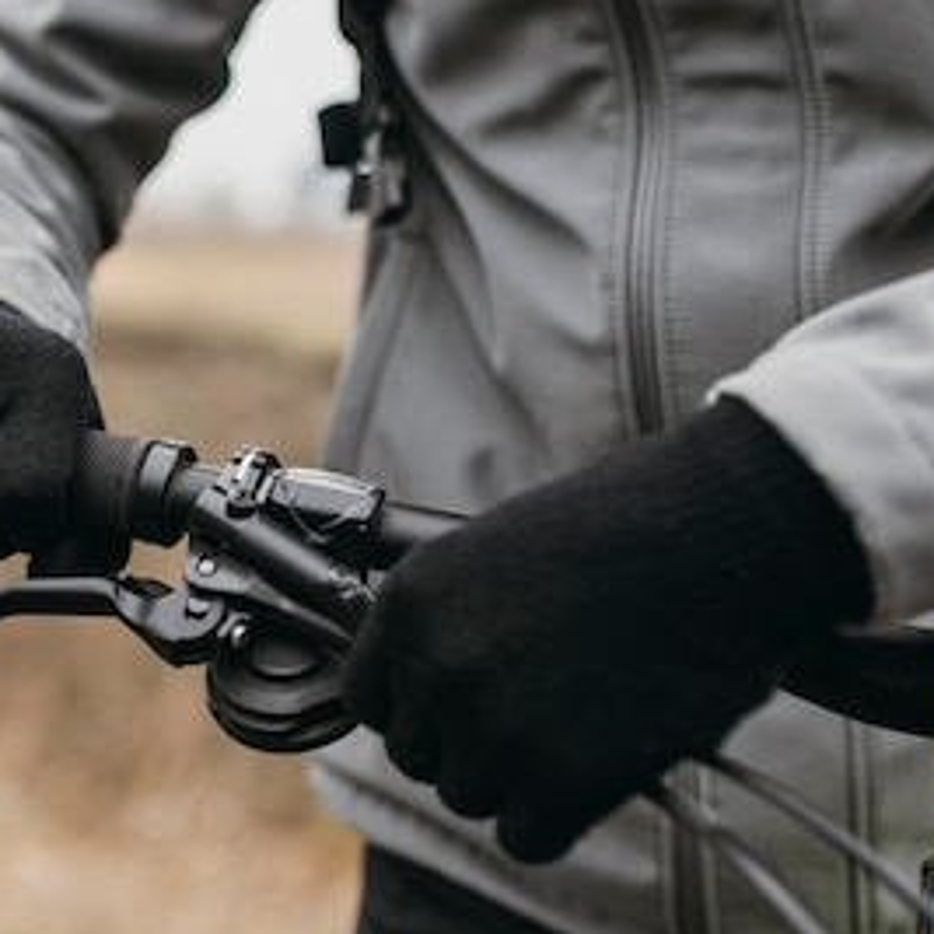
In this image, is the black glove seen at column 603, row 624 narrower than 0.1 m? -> yes
